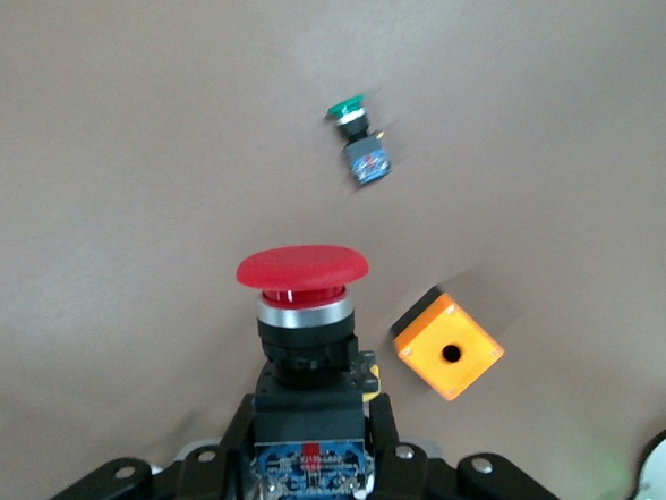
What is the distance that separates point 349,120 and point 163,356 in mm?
323

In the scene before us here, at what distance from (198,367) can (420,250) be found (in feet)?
0.912

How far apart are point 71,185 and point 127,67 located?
130 millimetres

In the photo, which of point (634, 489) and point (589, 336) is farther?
point (634, 489)

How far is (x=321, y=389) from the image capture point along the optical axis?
0.134 meters

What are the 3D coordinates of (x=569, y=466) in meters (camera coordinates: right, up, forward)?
(0.295, -0.270, 0.531)

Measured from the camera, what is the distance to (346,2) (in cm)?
40.9

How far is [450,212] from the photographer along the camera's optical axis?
0.456 m

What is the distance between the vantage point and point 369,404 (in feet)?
0.476

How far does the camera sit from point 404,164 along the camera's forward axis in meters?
0.445

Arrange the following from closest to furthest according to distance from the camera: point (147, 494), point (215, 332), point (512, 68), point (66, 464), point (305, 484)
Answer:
point (147, 494) → point (305, 484) → point (512, 68) → point (215, 332) → point (66, 464)

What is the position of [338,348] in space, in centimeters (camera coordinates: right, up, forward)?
(0.2, -3.0, 13.5)

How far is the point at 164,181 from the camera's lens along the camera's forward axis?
44.5 centimetres

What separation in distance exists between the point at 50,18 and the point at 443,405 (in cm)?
56.2

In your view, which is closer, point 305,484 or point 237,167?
point 305,484

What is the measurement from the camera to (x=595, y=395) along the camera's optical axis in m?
0.508

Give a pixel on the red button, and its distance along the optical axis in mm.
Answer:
(302, 284), 128 mm

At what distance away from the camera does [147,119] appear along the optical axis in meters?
0.431
